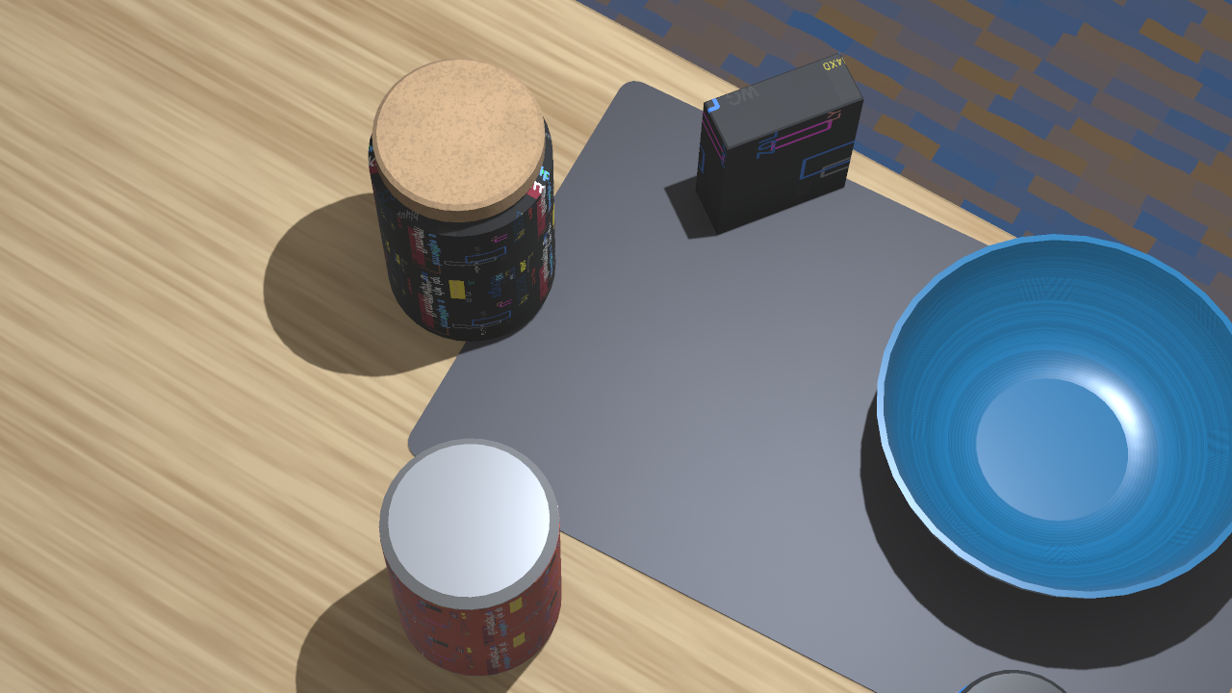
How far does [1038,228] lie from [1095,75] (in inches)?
6.53

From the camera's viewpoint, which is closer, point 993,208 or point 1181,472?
point 1181,472

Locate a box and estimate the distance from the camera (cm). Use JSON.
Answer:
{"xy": [777, 142], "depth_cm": 108.1}

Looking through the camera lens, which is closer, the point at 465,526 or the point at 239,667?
the point at 465,526

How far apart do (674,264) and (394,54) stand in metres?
0.18

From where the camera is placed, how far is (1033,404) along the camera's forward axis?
111.1 centimetres

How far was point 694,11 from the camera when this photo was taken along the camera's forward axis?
2173mm

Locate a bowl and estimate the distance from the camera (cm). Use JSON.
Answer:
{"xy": [1064, 416], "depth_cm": 110.9}

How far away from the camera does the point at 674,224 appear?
1150mm

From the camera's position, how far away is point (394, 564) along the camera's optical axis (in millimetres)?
969

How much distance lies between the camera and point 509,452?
98.7 centimetres

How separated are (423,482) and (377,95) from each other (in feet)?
0.88

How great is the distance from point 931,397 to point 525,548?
0.23 m

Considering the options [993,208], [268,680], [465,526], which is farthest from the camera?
[993,208]

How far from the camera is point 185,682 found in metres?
1.06

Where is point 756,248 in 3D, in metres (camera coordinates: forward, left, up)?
(1.145, -0.067, 0.047)

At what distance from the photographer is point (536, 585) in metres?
0.98

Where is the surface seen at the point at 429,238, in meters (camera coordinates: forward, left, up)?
(1.020, 0.080, 0.046)

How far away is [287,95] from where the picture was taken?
117.6cm
